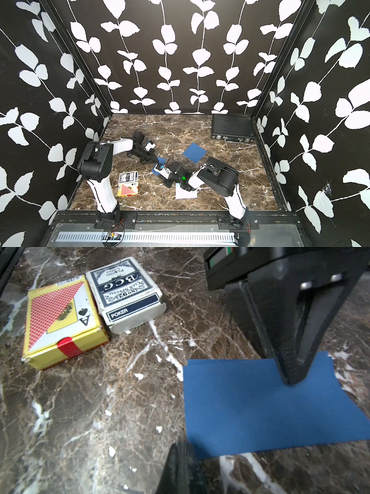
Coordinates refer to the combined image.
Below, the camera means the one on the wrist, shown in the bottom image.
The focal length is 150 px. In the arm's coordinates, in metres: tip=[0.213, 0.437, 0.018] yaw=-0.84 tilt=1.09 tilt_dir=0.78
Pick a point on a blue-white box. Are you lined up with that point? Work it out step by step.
Blue-white box: at (124, 292)
Where the gripper would land, going straight down: (181, 450)
Error right in the picture ≈ -0.062 m
Error up in the picture ≈ 0.139 m
Picture right, in the arm's axes = (cos(yaw), sin(yaw)) = (cos(-0.84), sin(-0.84)) = (0.667, -0.745)
Picture up, in the arm's axes = (-sin(yaw), cos(yaw)) = (0.745, 0.667)
Move = error right · picture right + error up · picture up = -0.062 · (0.667, -0.745) + 0.139 · (0.745, 0.667) = (0.062, 0.139) m
New position = tip + move = (0.213, 0.437) + (0.062, 0.139) = (0.275, 0.576) m
Length of the move = √(0.062² + 0.139²) = 0.152 m
Lined up (within 0.02 m)? 0.152 ≥ 0.02, so no
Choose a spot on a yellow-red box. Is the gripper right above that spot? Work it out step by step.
Yellow-red box: at (58, 320)
Where the gripper would land, going straight down: (181, 450)
Error right in the picture ≈ -0.121 m
Error up in the picture ≈ 0.102 m
Picture right, in the arm's axes = (cos(yaw), sin(yaw)) = (cos(-0.84), sin(-0.84)) = (0.667, -0.745)
Picture up, in the arm's axes = (-sin(yaw), cos(yaw)) = (0.745, 0.667)
Move = error right · picture right + error up · picture up = -0.121 · (0.667, -0.745) + 0.102 · (0.745, 0.667) = (-0.005, 0.158) m
New position = tip + move = (0.213, 0.437) + (-0.005, 0.158) = (0.208, 0.595) m
Length of the move = √((-0.005)² + 0.158²) = 0.158 m
Lined up (within 0.02 m)? 0.158 ≥ 0.02, so no
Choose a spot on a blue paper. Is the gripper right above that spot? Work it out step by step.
Blue paper: at (270, 410)
Where the gripper would land, going straight down: (181, 450)
Error right in the picture ≈ 0.062 m
Error up in the picture ≈ 0.023 m
Picture right, in the arm's axes = (cos(yaw), sin(yaw)) = (cos(-0.84), sin(-0.84)) = (0.667, -0.745)
Picture up, in the arm's axes = (-sin(yaw), cos(yaw)) = (0.745, 0.667)
Move = error right · picture right + error up · picture up = 0.062 · (0.667, -0.745) + 0.023 · (0.745, 0.667) = (0.058, -0.031) m
New position = tip + move = (0.213, 0.437) + (0.058, -0.031) = (0.271, 0.406) m
Length of the move = √(0.058² + (-0.031)²) = 0.066 m
Lined up (within 0.02 m)? 0.066 ≥ 0.02, so no
